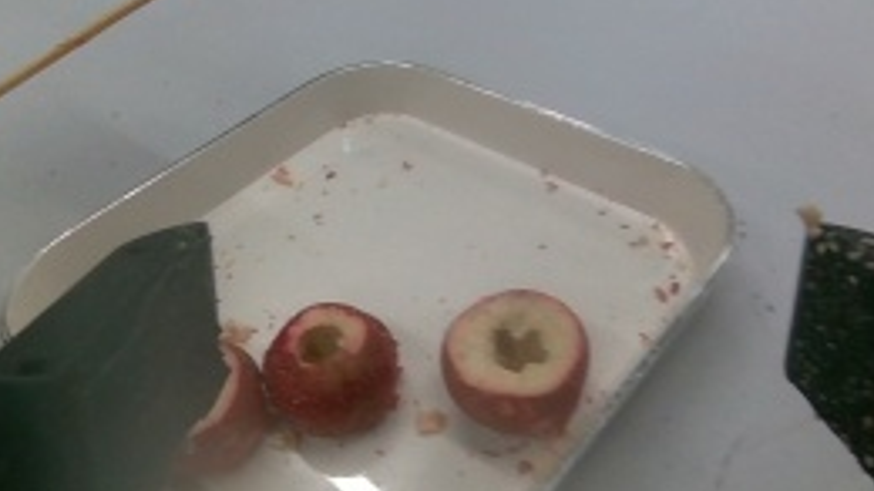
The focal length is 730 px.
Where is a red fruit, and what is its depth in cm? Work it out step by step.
Position in the image: (331, 358)
Endpoints: (263, 369), (398, 369)
Apparent size = 398 - 263 = 135 px
Actual size ~ 3.0 cm
Distance = focal length * actual size / apparent size = 730 * 3.0 / 135 = 16.2 cm
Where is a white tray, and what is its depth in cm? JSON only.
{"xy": [405, 193], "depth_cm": 22.6}
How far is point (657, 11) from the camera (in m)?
0.30
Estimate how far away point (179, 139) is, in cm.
27.1
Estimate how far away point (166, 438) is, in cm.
7.5
